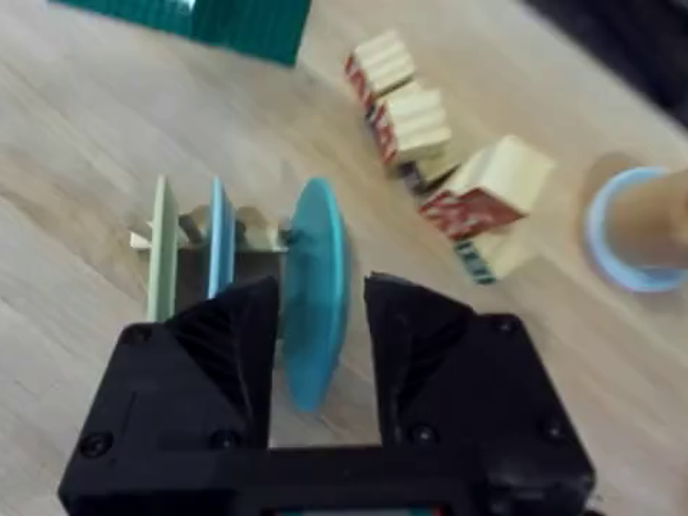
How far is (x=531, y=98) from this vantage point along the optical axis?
0.361 m

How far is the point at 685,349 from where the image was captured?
36.3 cm

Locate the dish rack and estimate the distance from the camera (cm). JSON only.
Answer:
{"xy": [260, 234], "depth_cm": 31.9}

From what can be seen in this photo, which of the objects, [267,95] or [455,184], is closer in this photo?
[455,184]

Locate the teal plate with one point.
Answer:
(316, 287)

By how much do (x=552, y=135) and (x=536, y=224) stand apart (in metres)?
0.063

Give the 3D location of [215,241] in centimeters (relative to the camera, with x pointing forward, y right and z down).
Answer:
(22.2, -5.5, -0.7)

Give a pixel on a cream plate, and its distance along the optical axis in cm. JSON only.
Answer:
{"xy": [159, 258], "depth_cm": 22.1}

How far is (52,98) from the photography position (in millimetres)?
314

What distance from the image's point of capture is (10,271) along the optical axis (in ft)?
0.989

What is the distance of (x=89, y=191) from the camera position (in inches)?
12.30

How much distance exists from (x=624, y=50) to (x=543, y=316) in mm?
1282

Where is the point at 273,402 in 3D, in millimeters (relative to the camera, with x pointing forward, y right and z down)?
(318, -43, 88)

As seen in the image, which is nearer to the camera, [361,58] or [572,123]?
[361,58]

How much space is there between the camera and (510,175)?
257 millimetres

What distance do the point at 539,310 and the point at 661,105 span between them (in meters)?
1.302

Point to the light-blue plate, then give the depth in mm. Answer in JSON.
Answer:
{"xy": [218, 235], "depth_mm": 222}

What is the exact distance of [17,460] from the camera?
293mm

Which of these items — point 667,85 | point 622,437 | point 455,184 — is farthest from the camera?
point 667,85

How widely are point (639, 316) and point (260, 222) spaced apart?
25.9 centimetres

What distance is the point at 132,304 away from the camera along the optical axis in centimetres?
31.1
